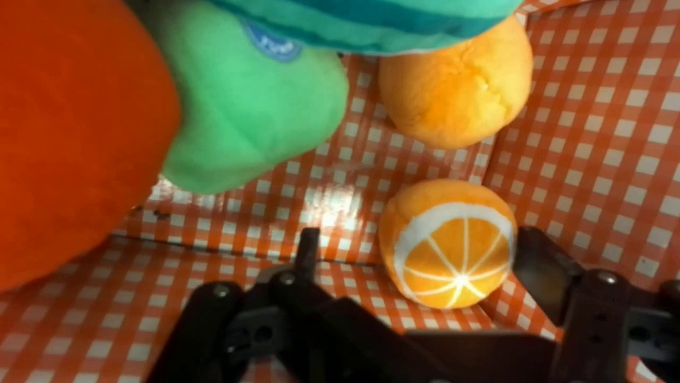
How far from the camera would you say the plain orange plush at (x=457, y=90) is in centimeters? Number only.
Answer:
13.3
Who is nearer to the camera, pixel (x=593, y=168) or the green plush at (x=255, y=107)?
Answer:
green plush at (x=255, y=107)
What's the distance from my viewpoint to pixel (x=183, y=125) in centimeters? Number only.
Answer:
9.6
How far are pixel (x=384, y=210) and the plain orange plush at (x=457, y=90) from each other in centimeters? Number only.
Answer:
6.3
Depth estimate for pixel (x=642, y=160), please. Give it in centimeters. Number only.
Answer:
13.4
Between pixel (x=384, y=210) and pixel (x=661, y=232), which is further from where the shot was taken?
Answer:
pixel (x=384, y=210)
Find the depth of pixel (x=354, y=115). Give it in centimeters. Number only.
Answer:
17.0
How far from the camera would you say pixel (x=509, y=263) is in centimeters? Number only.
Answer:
15.5
